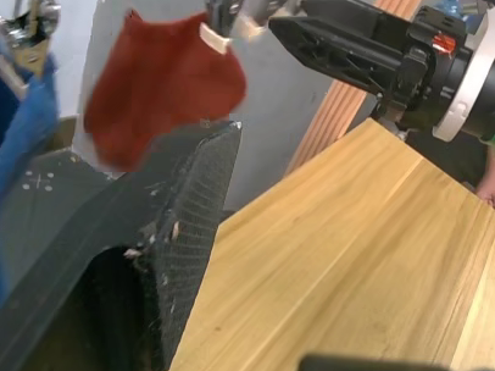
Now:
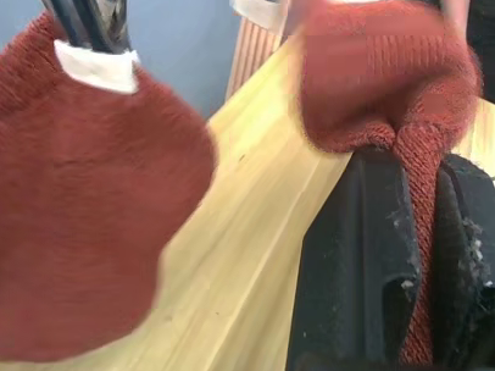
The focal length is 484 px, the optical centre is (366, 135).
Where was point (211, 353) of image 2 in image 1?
[252, 355]
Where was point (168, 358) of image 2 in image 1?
[220, 348]
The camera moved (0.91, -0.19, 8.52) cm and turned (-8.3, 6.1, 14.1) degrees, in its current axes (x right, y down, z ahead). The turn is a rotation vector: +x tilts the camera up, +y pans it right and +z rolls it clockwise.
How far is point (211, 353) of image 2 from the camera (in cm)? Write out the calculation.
Match in image 1: (252, 355)
Lens distortion: small
Corrected for the turn = (252, 355) rotated by (8.3, -6.1, -14.1) degrees = (252, 306)
Disparity in y = 306 − 353 = -47 px
Pixels from centre = 306 − 135 = 171 px
Depth = (focal length × move down − pixels from centre × move ahead) ÷ disparity = (484 × (-0.19) − 171 × 8.52) ÷ (-47) = (-91.96 − 1456.92) ÷ (-47) = -1548.88 ÷ (-47) = 33.0 cm
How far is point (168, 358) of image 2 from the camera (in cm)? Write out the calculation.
Match in image 1: (220, 348)
Lens distortion: small
Corrected for the turn = (220, 348) rotated by (8.3, -6.1, -14.1) degrees = (220, 309)
Disparity in x = 220 − 168 = 52 px
Pixels from centre = 220 − 366 = -146 px
Depth = (focal length × move right − pixels from centre × move ahead) ÷ disparity = (484 × 0.91 − (-146) × 8.52) ÷ 52 = (440.44 − (-1243.92)) ÷ 52 = 1684.36 ÷ 52 = 32.4 cm
